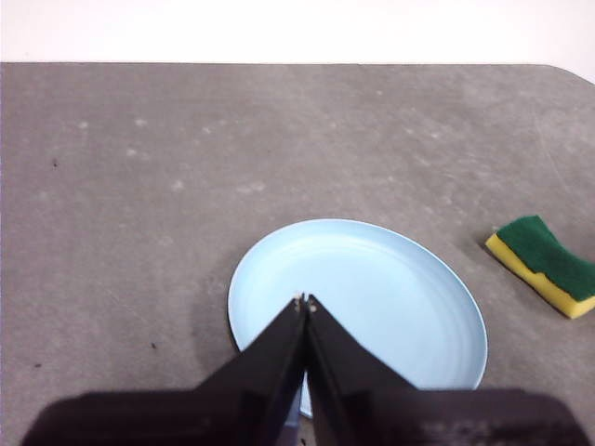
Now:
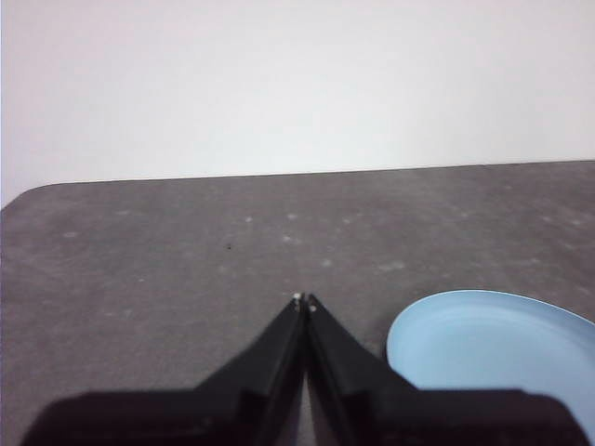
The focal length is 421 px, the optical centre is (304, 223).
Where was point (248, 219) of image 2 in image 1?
[83, 125]
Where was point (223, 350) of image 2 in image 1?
[39, 304]
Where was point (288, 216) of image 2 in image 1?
[136, 121]
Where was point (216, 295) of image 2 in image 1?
[34, 230]
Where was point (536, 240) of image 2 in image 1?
[396, 155]
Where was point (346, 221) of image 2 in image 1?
[206, 130]
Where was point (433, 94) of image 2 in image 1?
out of view
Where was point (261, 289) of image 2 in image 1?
[94, 221]
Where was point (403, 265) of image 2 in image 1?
[263, 186]
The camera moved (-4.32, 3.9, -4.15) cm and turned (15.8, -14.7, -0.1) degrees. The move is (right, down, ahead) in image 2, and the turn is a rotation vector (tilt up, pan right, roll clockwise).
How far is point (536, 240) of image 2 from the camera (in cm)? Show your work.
Match in image 1: (396, 155)
Lens distortion: small
Corrected for the turn = (396, 155) rotated by (-15.8, 14.7, 0.1) degrees = (518, 272)
Parallax in y = 272 − 240 = 32 px
Pixels from centre = 272 − 223 = 49 px
Depth = (focal length × move down − pixels from centre × move ahead) ÷ parallax = (421 × 3.9 − 49 × (-4.15)) ÷ 32 = (1641.9 − (-203.35)) ÷ 32 = 1845.25 ÷ 32 = 57.7 cm
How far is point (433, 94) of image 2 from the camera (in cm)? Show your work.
Match in image 1: out of view, so can't triangulate
Estimated depth ≈ 79.7 cm
